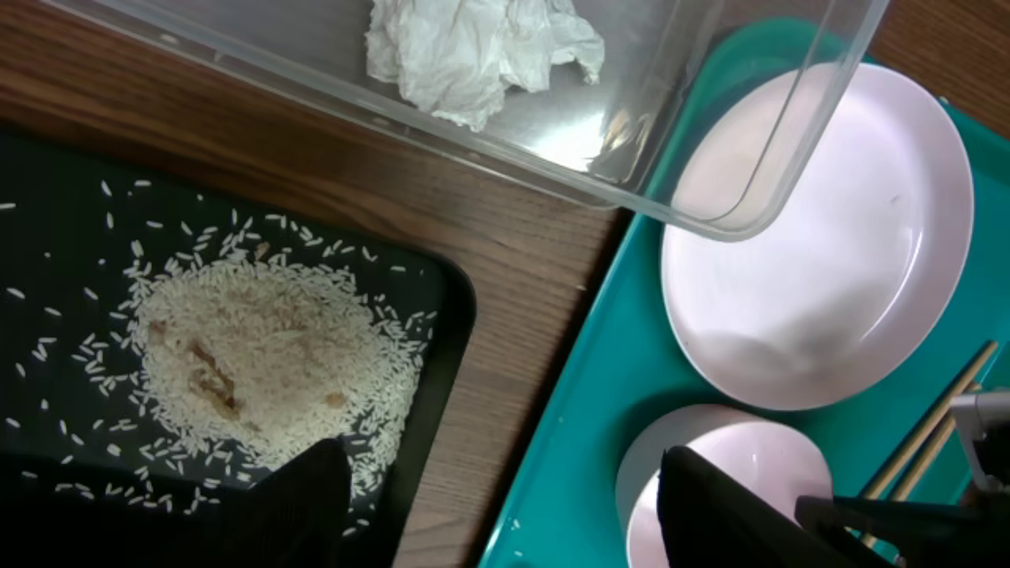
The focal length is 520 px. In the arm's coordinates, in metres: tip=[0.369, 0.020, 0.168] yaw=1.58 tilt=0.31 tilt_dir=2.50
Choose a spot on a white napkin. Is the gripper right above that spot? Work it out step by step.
White napkin: pixel (453, 48)
Spot straight below the gripper: (441, 281)
Gap right in the image ≈ 0.004 m
Gap up in the image ≈ 0.101 m
Image right, in the arm's axes = (cos(yaw), sin(yaw)) = (cos(1.58), sin(1.58)) = (-0.009, 1.000)
Image up, in the arm's axes = (-sin(yaw), cos(yaw)) = (-1.000, -0.009)
Move = gap right · image right + gap up · image up = 0.004 · (-0.009, 1.000) + 0.101 · (-1.000, -0.009) = (-0.101, 0.003) m
New position = tip + move = (0.369, 0.020) + (-0.101, 0.003) = (0.268, 0.023) m
Distance to move = √((-0.101)² + 0.003²) = 0.101 m
Lined up (within 0.02 m)? 0.101 ≥ 0.02, so no
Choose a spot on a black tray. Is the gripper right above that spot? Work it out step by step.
Black tray: pixel (54, 175)
Spot straight below the gripper: (441, 281)
Gap right in the image ≈ -0.163 m
Gap up in the image ≈ 0.050 m
Image right, in the arm's axes = (cos(yaw), sin(yaw)) = (cos(1.58), sin(1.58)) = (-0.009, 1.000)
Image up, in the arm's axes = (-sin(yaw), cos(yaw)) = (-1.000, -0.009)
Move = gap right · image right + gap up · image up = -0.163 · (-0.009, 1.000) + 0.050 · (-1.000, -0.009) = (-0.049, -0.163) m
New position = tip + move = (0.369, 0.020) + (-0.049, -0.163) = (0.320, -0.143) m
Distance to move = √((-0.049)² + (-0.163)²) = 0.170 m
Lined up (within 0.02 m)? 0.170 ≥ 0.02, so no
